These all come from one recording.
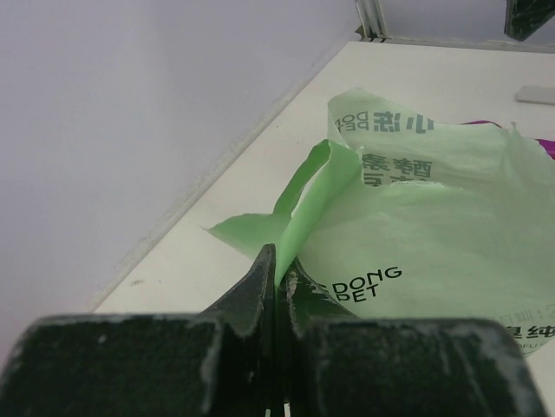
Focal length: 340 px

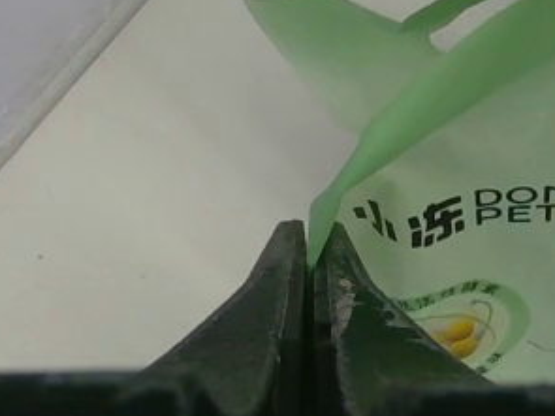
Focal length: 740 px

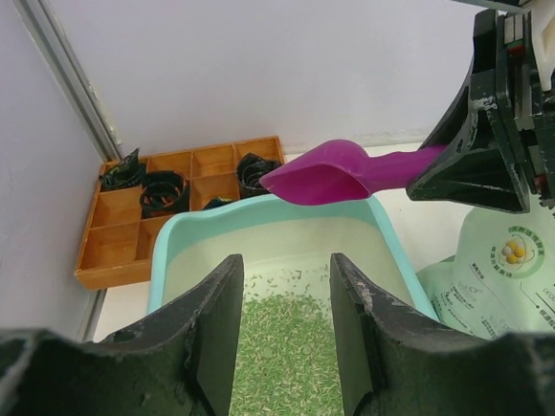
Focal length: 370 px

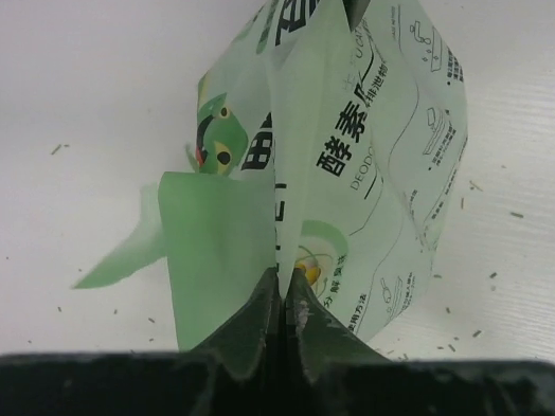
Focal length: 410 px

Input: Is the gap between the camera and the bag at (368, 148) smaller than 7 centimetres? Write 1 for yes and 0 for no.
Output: 0
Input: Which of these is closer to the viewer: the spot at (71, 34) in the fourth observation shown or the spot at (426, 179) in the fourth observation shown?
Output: the spot at (426, 179) in the fourth observation shown
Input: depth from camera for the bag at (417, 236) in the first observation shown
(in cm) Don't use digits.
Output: fourteen centimetres
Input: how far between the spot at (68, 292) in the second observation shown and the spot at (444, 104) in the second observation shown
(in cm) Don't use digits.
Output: forty centimetres
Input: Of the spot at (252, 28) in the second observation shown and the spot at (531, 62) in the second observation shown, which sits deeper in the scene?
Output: the spot at (252, 28) in the second observation shown
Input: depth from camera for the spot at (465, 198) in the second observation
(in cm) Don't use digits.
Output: sixteen centimetres
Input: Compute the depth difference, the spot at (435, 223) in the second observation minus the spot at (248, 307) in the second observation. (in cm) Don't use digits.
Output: six centimetres
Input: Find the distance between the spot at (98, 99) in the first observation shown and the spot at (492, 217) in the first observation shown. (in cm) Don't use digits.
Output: fifty-two centimetres
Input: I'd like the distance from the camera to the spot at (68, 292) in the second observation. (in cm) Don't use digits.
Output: fifty centimetres
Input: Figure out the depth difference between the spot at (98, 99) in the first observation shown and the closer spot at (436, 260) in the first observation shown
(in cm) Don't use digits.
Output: thirty-four centimetres
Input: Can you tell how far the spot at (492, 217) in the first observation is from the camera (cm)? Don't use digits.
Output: thirteen centimetres
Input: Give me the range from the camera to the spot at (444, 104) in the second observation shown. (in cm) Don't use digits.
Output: fifteen centimetres
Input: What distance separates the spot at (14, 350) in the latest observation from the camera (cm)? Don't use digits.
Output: forty-five centimetres
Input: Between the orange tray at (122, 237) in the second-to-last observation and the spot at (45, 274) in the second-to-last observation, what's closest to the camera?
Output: the spot at (45, 274) in the second-to-last observation
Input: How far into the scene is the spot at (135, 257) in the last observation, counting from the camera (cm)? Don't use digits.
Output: thirty-nine centimetres
